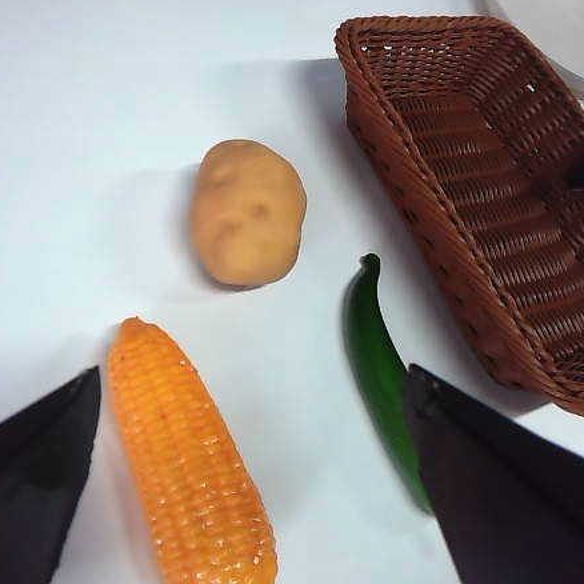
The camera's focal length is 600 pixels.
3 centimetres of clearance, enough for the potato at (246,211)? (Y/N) N
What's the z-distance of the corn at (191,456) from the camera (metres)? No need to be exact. 0.24
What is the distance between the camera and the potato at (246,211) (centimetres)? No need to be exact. 31
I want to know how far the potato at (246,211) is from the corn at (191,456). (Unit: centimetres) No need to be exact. 12
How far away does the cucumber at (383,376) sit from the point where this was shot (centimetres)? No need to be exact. 33
